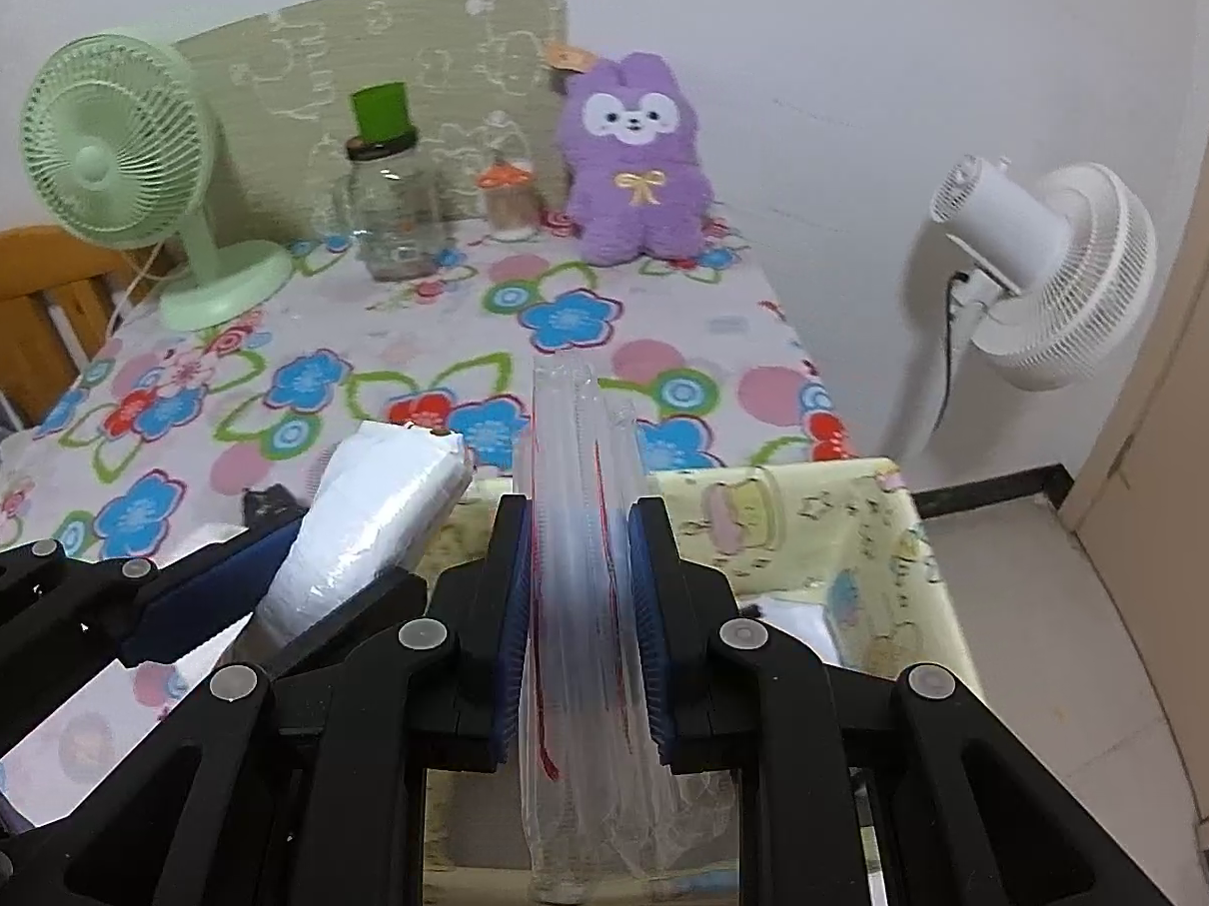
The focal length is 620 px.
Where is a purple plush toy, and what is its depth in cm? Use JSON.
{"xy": [635, 157], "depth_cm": 54.3}
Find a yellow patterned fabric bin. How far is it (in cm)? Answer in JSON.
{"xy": [825, 507], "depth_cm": 23.4}
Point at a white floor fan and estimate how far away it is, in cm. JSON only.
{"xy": [1045, 277], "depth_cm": 53.1}
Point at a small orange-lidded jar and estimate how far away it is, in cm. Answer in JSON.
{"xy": [511, 192], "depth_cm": 59.1}
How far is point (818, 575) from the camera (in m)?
0.258
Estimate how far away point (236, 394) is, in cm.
45.8
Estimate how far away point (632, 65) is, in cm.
57.8
